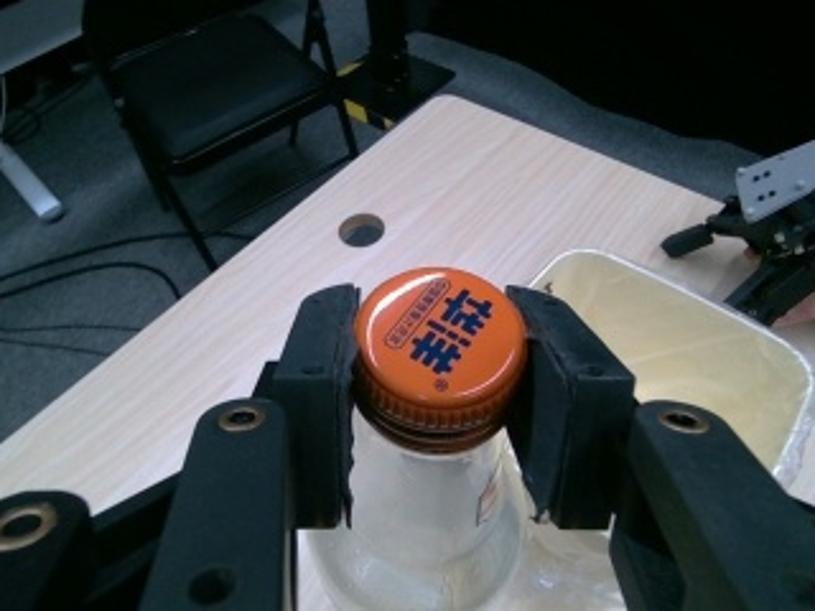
Q: If a loop walks image rows from top to bottom, which of the orange cap at x=439, y=324 or the bottle at x=457, y=467 does it hit first?
A: the orange cap
B: the bottle
A: A
Q: Viewing this photo on a small screen that starts at the top and scrolls down, which of the orange cap at x=439, y=324 or the bottle at x=457, y=467 comes into view first?
A: the bottle
B: the orange cap
A: B
